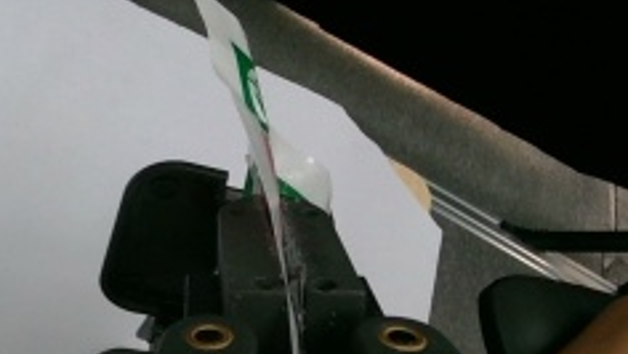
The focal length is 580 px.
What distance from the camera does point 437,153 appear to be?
158.3cm

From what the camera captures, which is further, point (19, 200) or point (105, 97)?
point (105, 97)

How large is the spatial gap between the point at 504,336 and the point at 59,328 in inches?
11.22

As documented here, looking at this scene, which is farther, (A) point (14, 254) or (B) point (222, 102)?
(B) point (222, 102)

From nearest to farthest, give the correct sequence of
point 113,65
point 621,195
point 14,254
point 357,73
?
point 14,254 → point 113,65 → point 357,73 → point 621,195

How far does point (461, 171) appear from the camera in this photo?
158.2cm

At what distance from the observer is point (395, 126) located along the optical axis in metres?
1.57

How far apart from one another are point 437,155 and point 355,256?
1214 mm

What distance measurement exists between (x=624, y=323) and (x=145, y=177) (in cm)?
31.5

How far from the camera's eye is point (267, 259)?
93 millimetres

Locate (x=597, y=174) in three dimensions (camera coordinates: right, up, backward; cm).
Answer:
(64.0, 0.3, -145.1)

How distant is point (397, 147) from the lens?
1.52m

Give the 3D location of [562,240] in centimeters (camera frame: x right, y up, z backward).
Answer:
(56.9, -15.2, -144.9)

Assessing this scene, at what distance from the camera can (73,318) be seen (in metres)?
0.29

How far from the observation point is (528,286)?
1.460 ft

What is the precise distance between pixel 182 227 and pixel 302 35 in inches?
58.33

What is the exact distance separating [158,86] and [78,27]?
0.08m

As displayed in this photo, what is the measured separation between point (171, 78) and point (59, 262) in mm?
172

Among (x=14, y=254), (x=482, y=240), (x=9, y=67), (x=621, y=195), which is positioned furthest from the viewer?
(x=621, y=195)

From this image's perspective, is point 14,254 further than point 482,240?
No

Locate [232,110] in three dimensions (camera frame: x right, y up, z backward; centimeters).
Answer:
(-6.2, 5.0, -43.1)

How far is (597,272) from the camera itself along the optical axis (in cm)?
155.6

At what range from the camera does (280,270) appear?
0.294ft
